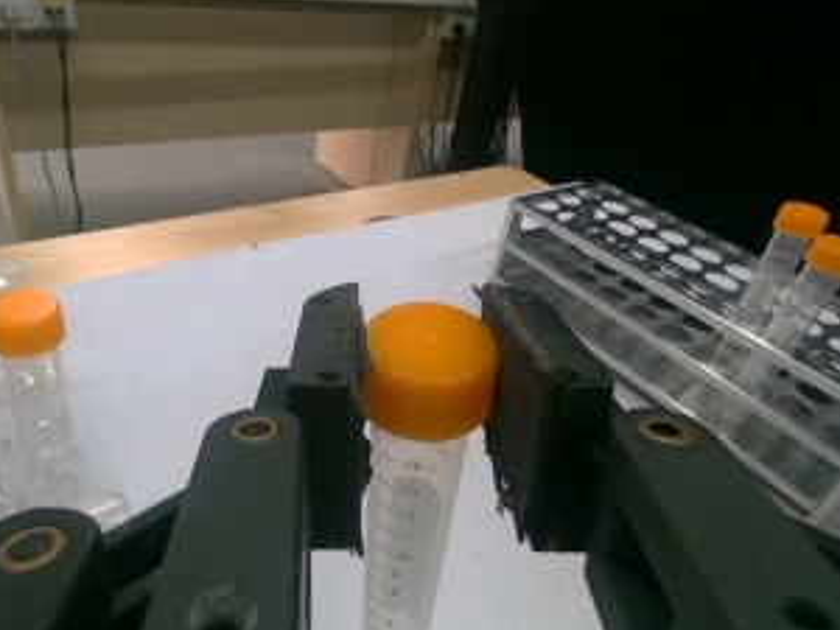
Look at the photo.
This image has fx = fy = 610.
(1) Before I pick it up, is the orange cap near (435, 348) wider than 0.008m? Answer yes or no.
Solution: Yes.
(2) Report the depth value at the orange cap near (435, 348). No need to be exact.
Solution: Roughly 0.10m.
